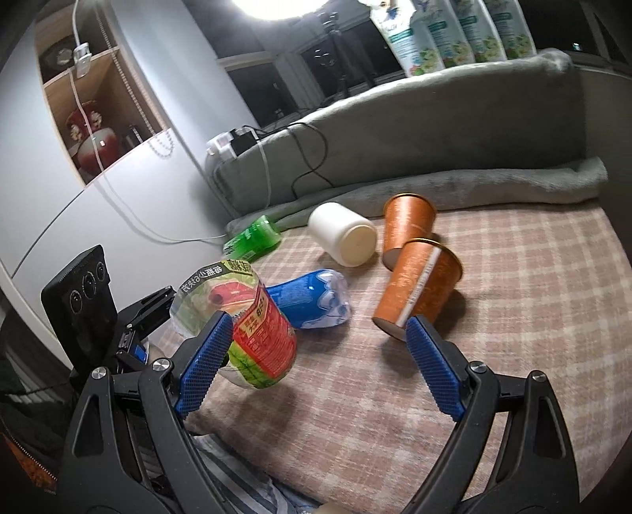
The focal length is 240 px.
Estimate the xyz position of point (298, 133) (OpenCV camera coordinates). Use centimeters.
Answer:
(-3.7, -21.7, 41.5)

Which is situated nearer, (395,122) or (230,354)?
(230,354)

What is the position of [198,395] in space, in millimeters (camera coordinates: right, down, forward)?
(-43, 53, 69)

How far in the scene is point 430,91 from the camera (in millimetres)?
265

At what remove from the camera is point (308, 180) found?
1.580ft

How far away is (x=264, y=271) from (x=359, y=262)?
0.658 ft

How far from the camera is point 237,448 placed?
0.19 metres

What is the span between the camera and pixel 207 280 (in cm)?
17.1

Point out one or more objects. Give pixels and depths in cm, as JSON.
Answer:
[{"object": "green cup", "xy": [252, 237], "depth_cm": 48.1}, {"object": "white cup", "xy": [343, 239], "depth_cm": 30.4}, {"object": "checked cloth", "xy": [513, 316], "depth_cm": 16.8}, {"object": "grey cushion", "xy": [434, 138], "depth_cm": 31.2}]

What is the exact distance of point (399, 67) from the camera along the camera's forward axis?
814mm

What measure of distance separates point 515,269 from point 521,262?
1.3cm

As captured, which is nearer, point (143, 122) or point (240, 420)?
point (240, 420)

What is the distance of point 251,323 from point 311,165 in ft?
1.18

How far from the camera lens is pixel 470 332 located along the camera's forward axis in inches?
7.28

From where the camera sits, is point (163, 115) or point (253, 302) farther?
point (163, 115)

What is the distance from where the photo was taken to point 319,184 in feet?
1.56

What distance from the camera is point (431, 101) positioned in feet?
0.90

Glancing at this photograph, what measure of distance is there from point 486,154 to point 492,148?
1.4cm
